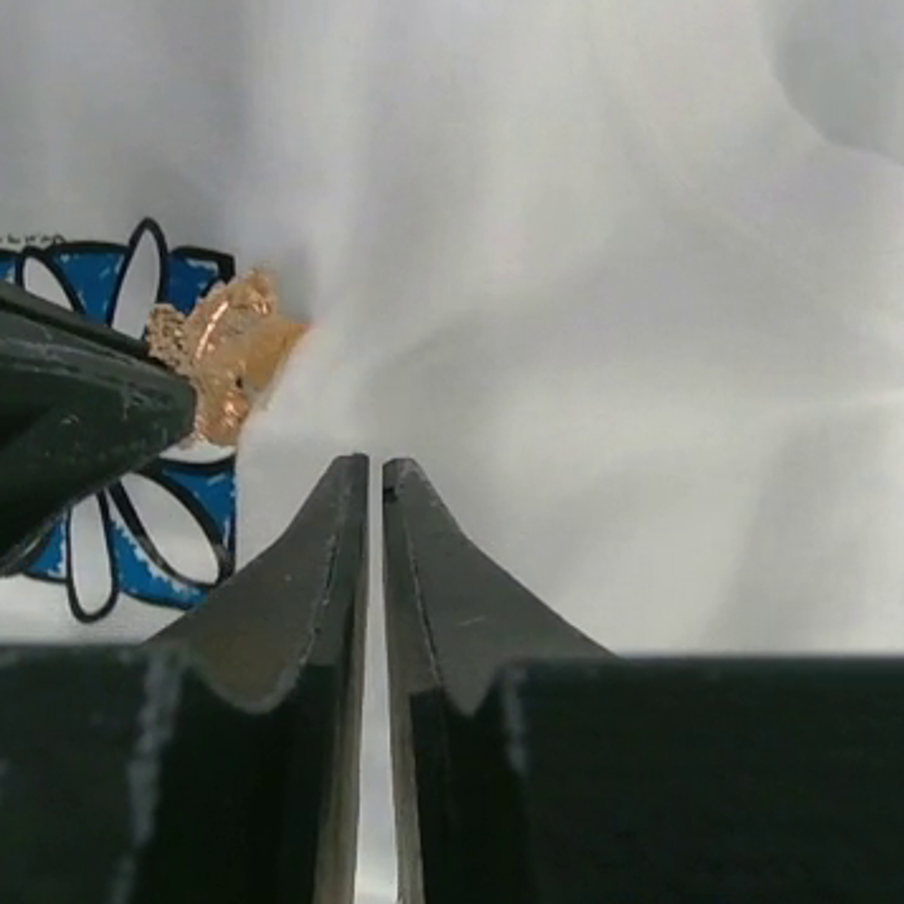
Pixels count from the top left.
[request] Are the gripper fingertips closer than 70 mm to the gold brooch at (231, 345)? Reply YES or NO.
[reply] YES
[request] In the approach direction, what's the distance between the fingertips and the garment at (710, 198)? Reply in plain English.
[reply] The approach-axis offset between the TCP and the garment at (710, 198) is 60 mm.
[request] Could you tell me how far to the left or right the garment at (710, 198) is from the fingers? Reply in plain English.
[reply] To line the gripper up with the garment at (710, 198), it needs to move 63 mm to the right.
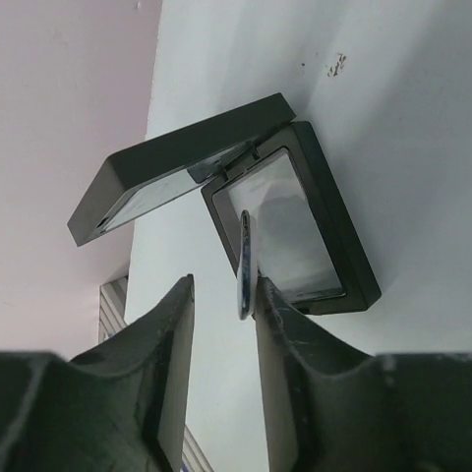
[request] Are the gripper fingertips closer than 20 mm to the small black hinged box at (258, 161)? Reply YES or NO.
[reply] NO
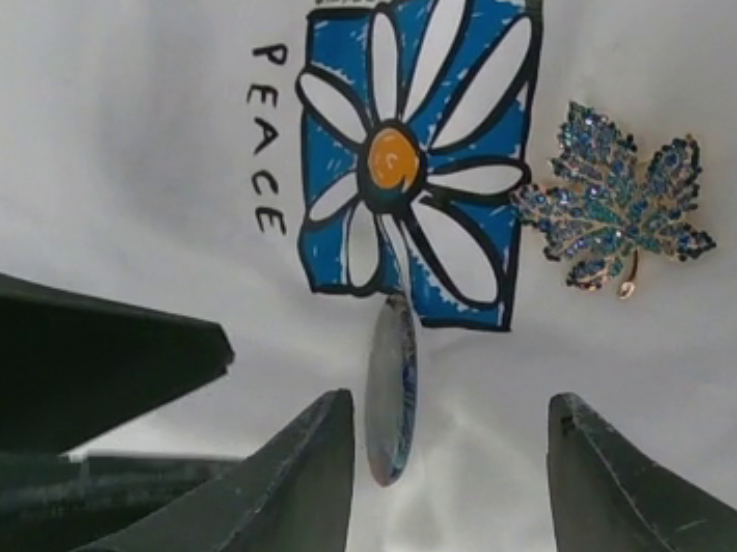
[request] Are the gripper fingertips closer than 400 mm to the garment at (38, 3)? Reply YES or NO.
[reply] YES
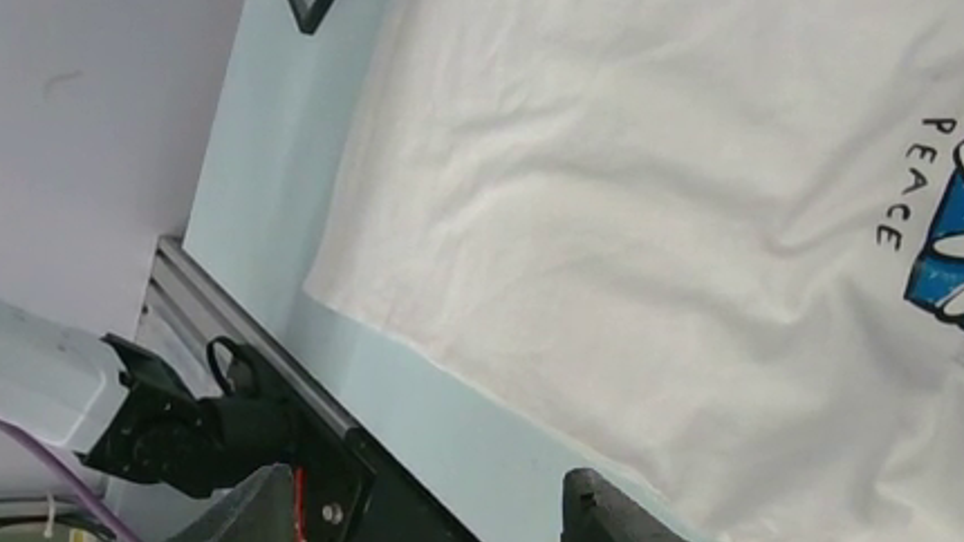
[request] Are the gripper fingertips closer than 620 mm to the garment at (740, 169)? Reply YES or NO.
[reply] YES
